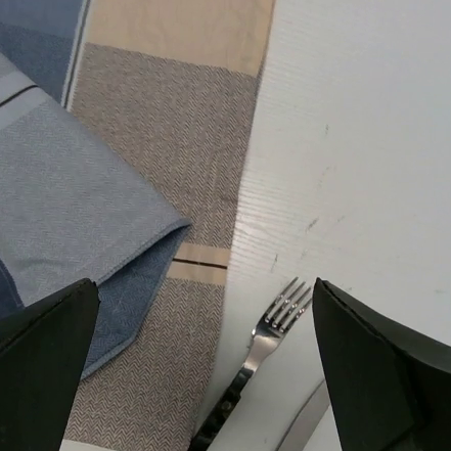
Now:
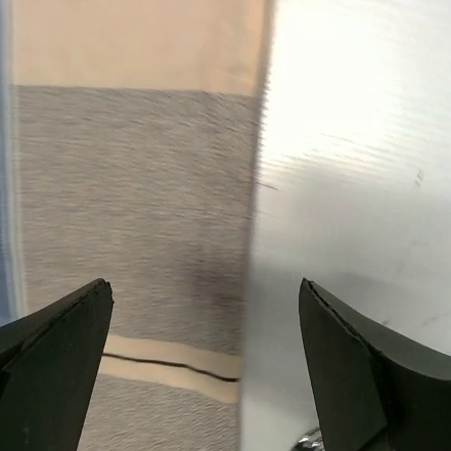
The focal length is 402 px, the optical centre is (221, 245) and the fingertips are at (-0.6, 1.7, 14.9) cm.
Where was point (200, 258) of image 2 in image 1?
[210, 174]
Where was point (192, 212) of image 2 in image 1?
[207, 143]
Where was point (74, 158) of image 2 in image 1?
[124, 97]
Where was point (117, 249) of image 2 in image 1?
[147, 164]
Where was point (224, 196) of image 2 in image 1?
[231, 135]
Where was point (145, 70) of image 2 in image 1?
[184, 50]
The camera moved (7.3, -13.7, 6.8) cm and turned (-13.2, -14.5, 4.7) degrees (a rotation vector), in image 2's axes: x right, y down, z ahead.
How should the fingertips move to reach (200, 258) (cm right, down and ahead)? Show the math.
In image 1: (210, 174)
Lens distortion: small
Corrected for the turn = (210, 174) rotated by (13.2, 14.5, -4.7) degrees = (306, 66)
Shift in y = 66 − 258 = -192 px
Pixels from centre = 66 − 245 = -179 px
Depth = (focal length × move down − pixels from centre × move ahead) ÷ shift = (402 × (-13.7) − (-179) × 6.8) ÷ (-192) = (-5507.4 − (-1217.2)) ÷ (-192) = -4290.2 ÷ (-192) = 22.3 cm
Right of the camera = (x − centre x) × depth ÷ focal length = (200 − 221) × 22.3 ÷ 402 = -1.2 cm
Down from the camera = (y − centre y) × depth ÷ focal length = (258 − 245) × 22.3 ÷ 402 = 0.7 cm
From the fingertips = (right, down, depth) − fingertips = (-1.2, 0.7, 22.3) − (-0.6, 1.7, 14.9) = (-0.6, -1.0, 7.4) cm
If I closed now, would that point be between the fingertips? no
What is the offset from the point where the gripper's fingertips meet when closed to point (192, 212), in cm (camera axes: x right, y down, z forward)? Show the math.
In image 1: (207, 143)
Lens distortion: small
Corrected for the turn = (207, 143) rotated by (13.2, 14.5, -4.7) degrees = (300, 30)
Shift in y = 30 − 212 = -182 px
Pixels from centre = 30 − 245 = -215 px
Depth = (focal length × move down − pixels from centre × move ahead) ÷ shift = (402 × (-13.7) − (-215) × 6.8) ÷ (-182) = (-5507.4 − (-1462)) ÷ (-182) = -4045.4 ÷ (-182) = 22.2 cm
Right of the camera = (x − centre x) × depth ÷ focal length = (192 − 221) × 22.2 ÷ 402 = -1.6 cm
Down from the camera = (y − centre y) × depth ÷ focal length = (212 − 245) × 22.2 ÷ 402 = -1.8 cm
From the fingertips = (right, down, depth) − fingertips = (-1.6, -1.8, 22.2) − (-0.6, 1.7, 14.9) = (-1.0, -3.5, 7.3) cm
If I closed now, would that point be between the fingertips? no
